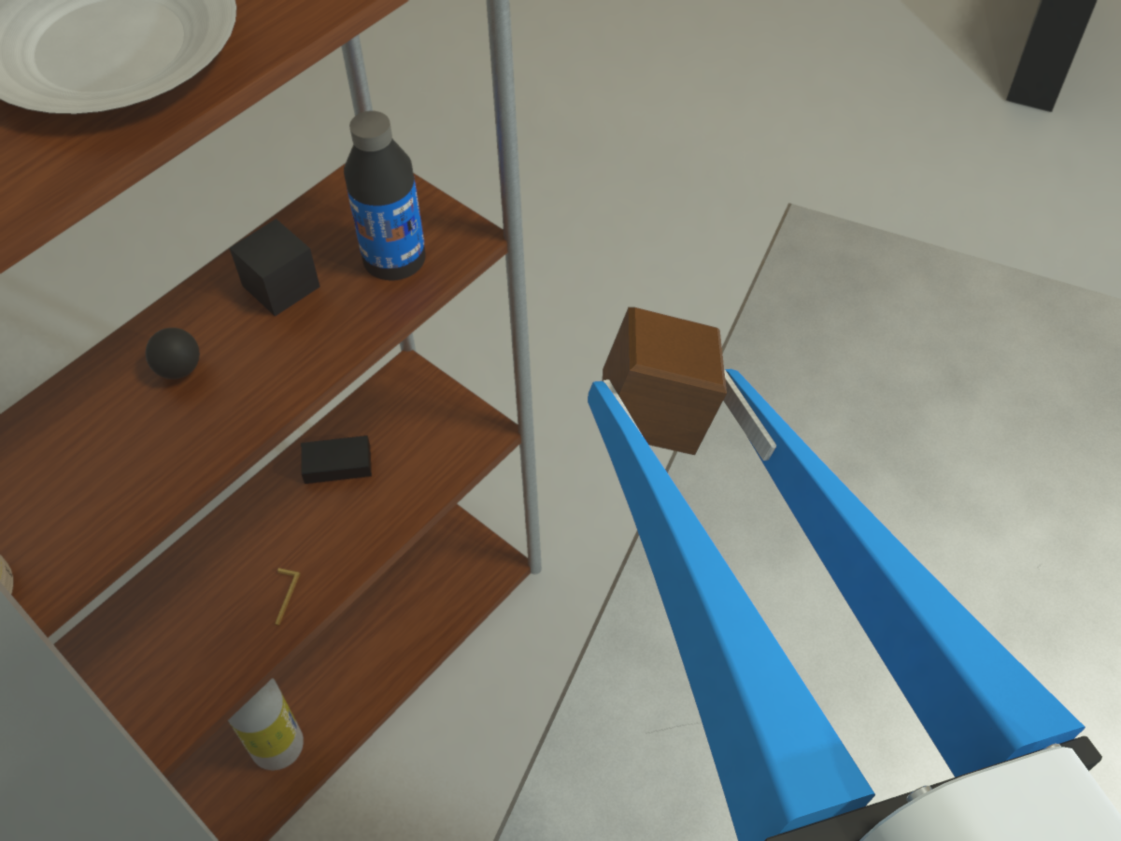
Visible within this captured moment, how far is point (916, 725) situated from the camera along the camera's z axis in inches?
16.93

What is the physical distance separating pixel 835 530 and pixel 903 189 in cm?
170.7

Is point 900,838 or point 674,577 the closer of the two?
point 900,838

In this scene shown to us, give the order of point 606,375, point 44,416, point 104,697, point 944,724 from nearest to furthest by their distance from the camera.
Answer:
point 944,724 < point 606,375 < point 44,416 < point 104,697

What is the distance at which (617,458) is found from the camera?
28.8cm

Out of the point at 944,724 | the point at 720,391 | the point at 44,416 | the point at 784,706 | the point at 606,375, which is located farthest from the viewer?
the point at 44,416

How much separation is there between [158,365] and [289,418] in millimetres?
106

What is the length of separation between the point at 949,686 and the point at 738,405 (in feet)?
0.29

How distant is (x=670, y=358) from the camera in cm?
29.7

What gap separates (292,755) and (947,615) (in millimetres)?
1187

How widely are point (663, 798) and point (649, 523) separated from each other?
0.591ft

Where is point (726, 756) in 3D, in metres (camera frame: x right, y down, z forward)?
(0.033, 0.066, 0.238)

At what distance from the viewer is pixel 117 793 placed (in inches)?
29.35

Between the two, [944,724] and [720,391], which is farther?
[720,391]

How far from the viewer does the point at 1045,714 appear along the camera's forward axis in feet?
0.82

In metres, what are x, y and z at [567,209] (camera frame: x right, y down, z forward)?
(0.011, -0.326, 1.863)

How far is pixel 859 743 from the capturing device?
0.43 meters

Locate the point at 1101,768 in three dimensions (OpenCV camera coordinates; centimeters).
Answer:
(18.9, 12.2, 42.0)

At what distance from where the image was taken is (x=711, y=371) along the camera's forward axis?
29.8cm

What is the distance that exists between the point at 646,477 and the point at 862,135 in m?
1.81

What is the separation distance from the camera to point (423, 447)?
1.24m

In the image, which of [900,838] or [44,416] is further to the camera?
[44,416]

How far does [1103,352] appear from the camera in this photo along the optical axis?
526 millimetres
